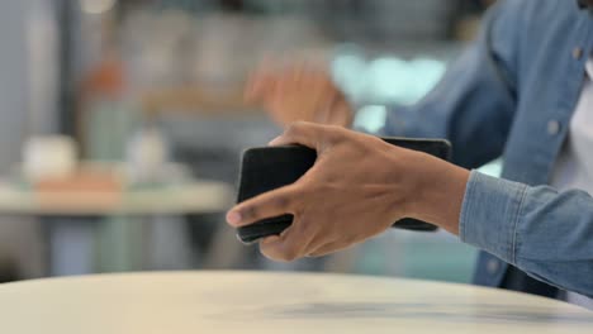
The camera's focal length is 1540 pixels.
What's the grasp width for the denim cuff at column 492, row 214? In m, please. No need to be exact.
About 0.07 meters.
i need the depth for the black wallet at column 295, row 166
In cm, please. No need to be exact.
Close to 131 centimeters.
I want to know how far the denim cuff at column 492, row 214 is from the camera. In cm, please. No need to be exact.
Around 132 centimeters.
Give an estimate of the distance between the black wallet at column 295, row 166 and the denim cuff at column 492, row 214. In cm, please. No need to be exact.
17 centimeters or so.
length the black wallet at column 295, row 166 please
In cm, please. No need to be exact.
Around 18 centimeters long.
